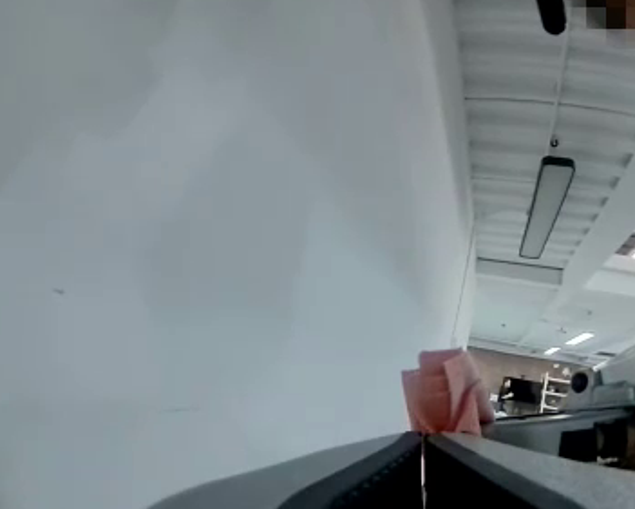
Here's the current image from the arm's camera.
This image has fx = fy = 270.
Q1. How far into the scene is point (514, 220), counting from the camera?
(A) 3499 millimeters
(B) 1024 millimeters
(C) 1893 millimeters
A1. C

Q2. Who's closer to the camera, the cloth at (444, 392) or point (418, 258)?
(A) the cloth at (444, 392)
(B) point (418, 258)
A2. A

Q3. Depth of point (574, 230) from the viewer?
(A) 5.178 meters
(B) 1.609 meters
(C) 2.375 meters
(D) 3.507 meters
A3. B

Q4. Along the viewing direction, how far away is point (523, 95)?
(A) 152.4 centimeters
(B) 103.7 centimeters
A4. B

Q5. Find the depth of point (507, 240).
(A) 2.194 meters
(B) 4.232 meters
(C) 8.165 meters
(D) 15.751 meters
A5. A

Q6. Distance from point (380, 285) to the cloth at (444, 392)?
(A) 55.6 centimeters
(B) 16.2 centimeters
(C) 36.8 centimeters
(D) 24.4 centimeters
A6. A

